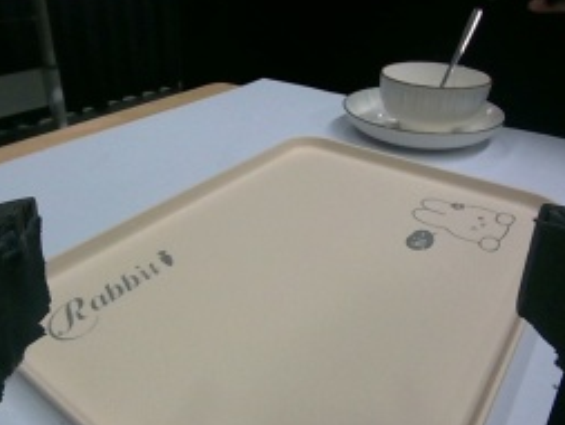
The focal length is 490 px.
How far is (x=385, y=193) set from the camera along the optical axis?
0.445 meters

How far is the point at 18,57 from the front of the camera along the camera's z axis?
6.258 feet

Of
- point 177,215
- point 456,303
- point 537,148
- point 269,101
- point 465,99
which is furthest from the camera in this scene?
point 269,101

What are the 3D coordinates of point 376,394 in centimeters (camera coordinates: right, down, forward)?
(4.6, 9.0, 24.8)

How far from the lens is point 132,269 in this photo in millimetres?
325

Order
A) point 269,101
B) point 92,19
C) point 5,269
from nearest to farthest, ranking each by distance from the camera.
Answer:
1. point 5,269
2. point 269,101
3. point 92,19

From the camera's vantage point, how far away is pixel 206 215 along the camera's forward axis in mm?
393

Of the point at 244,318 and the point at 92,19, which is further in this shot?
the point at 92,19

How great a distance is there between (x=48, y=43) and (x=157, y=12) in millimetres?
799

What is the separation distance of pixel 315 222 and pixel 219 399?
7.33 inches

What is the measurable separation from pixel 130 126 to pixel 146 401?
1.379ft

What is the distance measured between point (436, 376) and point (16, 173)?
16.12 inches

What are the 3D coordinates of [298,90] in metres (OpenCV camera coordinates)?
(0.022, -0.187, 0.743)

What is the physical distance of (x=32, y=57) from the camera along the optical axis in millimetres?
1949

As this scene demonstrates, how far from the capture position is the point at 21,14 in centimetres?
185.5

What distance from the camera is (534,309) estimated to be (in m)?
0.095

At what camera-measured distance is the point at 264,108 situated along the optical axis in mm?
657

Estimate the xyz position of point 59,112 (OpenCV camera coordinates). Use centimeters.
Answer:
(-88.6, -39.5, 182.6)

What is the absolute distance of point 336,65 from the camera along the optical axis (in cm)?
120.7

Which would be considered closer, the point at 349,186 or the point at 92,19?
the point at 349,186

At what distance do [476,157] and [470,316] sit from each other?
0.277m

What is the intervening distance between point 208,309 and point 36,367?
100mm

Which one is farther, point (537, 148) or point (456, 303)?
point (537, 148)
